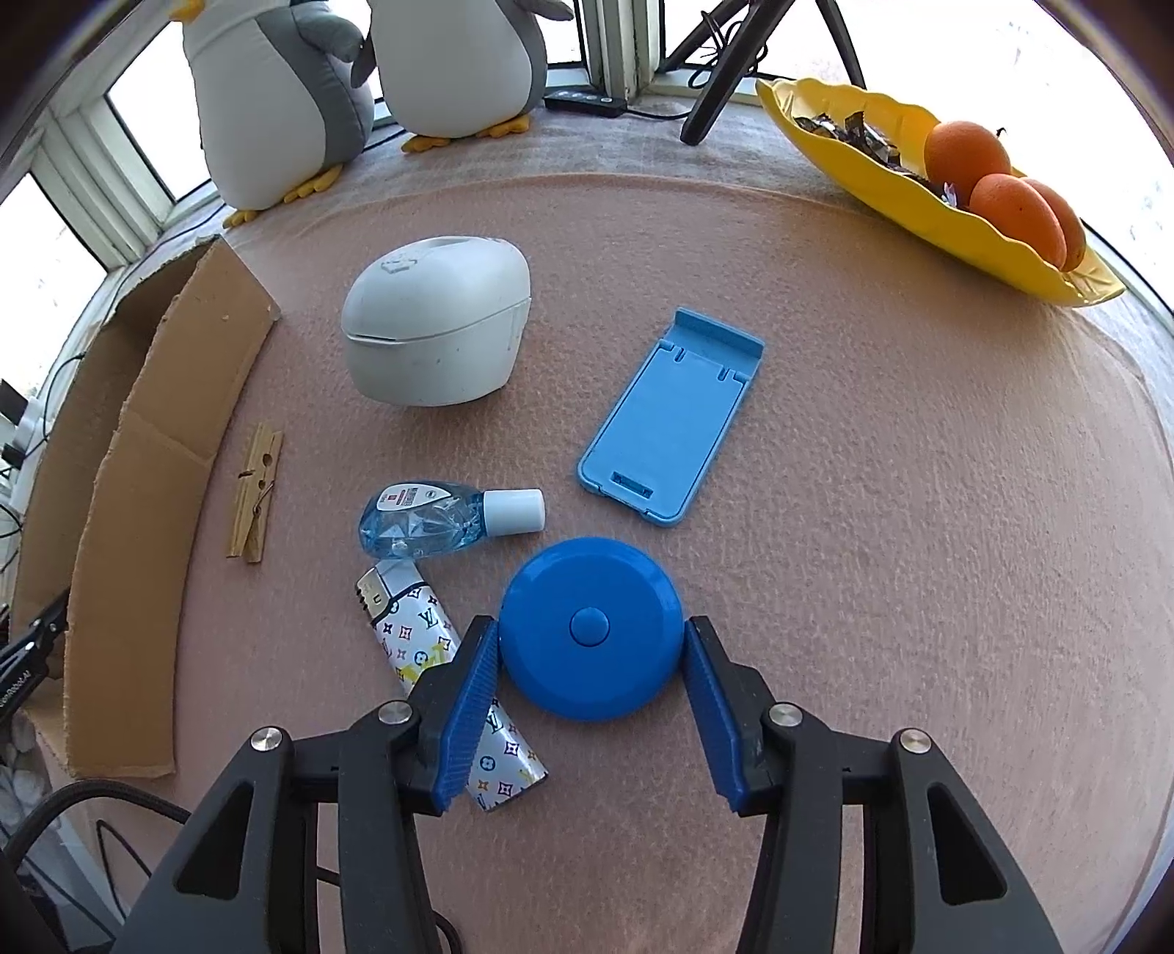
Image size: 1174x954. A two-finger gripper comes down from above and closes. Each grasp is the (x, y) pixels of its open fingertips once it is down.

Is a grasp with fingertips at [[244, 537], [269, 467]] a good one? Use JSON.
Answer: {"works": false, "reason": "too_narrow"}

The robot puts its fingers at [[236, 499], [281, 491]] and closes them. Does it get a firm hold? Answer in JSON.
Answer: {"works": true}

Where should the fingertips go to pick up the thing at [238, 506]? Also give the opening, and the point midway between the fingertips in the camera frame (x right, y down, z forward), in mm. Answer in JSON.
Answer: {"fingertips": [[232, 500], [287, 489]], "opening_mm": 36, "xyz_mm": [-138, -6, 152]}

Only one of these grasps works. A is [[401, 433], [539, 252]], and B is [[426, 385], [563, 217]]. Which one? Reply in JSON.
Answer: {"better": "A", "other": "finger_hits_object"}

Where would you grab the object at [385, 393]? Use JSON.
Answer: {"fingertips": [[346, 416], [539, 250]]}

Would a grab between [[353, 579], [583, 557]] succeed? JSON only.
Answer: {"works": false, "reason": "slips"}

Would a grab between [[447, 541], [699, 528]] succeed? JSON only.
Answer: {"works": false, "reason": "finger_hits_object"}

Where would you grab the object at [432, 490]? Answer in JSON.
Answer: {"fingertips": [[357, 517], [588, 506]]}

